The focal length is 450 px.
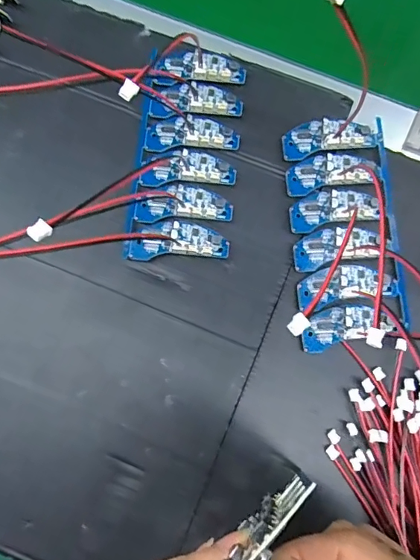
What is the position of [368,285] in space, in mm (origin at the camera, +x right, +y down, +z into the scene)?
(103, 4, 289)

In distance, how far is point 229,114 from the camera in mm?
317

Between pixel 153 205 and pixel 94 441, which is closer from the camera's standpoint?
pixel 94 441

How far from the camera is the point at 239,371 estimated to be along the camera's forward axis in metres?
0.285

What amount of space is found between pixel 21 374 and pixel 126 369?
0.222 ft

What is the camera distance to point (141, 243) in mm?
294

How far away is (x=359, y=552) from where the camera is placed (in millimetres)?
177

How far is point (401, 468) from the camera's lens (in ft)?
0.860

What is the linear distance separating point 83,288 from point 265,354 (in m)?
0.126

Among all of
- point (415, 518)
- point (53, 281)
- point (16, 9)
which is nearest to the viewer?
point (415, 518)

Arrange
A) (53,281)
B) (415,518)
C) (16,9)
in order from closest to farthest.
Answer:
(415,518) → (53,281) → (16,9)

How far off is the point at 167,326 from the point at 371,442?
144mm

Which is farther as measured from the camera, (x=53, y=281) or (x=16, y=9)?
(x=16, y=9)

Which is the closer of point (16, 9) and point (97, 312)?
point (97, 312)

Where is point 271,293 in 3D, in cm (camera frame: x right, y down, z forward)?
(4.1, 0.9, 29.4)

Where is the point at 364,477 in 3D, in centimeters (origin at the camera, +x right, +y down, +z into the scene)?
(9.3, 11.8, 26.7)

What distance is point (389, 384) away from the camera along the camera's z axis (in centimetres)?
27.9

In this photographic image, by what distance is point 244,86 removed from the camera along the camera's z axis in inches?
12.82

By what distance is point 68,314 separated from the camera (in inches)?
11.47

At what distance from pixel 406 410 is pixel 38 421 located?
0.226 m

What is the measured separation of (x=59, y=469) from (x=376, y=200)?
26.5cm

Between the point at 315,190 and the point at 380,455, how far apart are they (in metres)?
0.173

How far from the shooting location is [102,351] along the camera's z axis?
0.286 m
